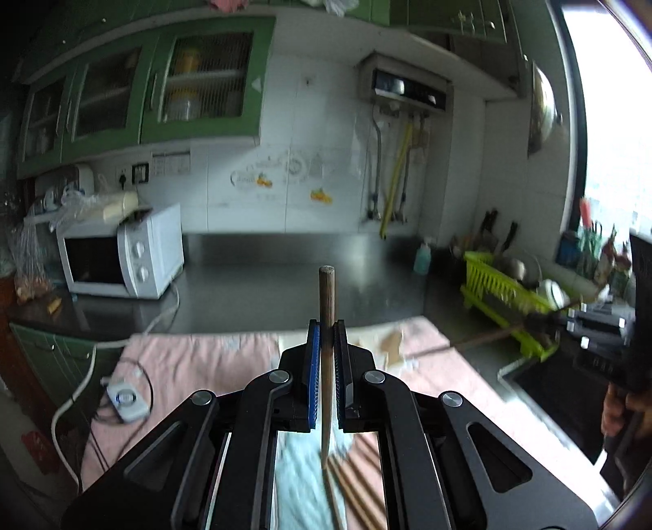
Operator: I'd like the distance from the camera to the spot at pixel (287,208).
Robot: Roughly 101.7 cm from the viewpoint.
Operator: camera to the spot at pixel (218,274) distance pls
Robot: 86.8 cm.
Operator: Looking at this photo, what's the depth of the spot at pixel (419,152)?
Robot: I'd say 104.7 cm.
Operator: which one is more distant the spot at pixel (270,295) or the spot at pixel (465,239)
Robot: Farther: the spot at pixel (465,239)
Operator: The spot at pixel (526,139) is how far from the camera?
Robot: 71.8 cm from the camera.
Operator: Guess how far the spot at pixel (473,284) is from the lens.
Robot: The spot at pixel (473,284) sits about 76.8 cm away.
